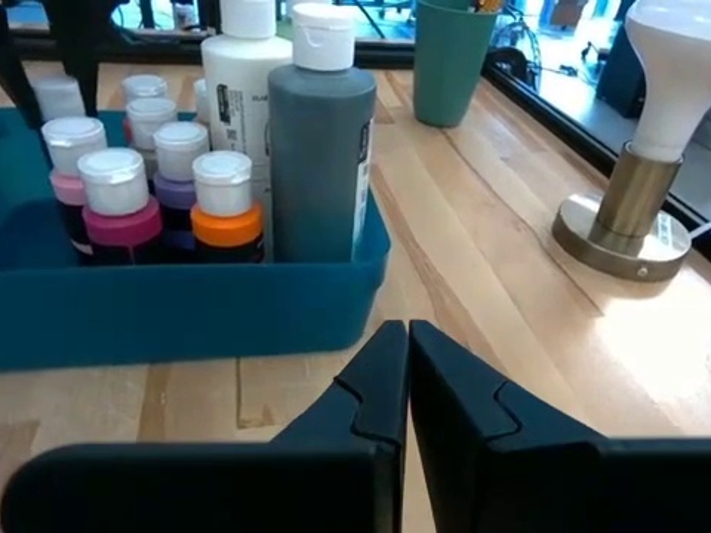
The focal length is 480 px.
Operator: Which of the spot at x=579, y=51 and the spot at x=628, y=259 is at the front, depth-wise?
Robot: the spot at x=628, y=259
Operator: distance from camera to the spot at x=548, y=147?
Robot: 0.528 meters
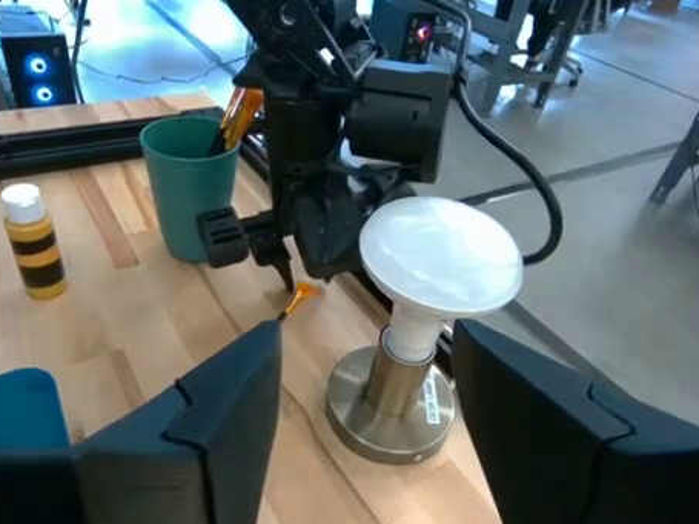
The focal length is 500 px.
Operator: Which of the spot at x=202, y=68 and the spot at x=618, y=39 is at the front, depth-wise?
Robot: the spot at x=202, y=68
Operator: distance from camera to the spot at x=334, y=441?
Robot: 0.364 meters
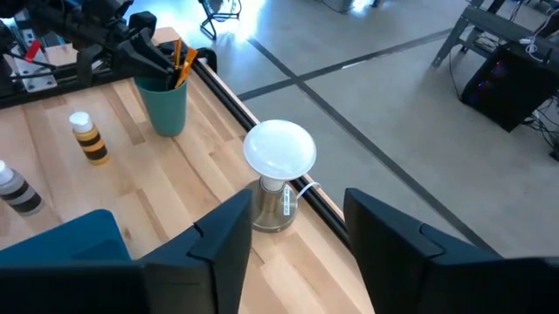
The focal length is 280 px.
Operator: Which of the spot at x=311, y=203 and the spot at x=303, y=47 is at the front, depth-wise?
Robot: the spot at x=311, y=203
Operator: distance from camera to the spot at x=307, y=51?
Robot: 2.607 meters
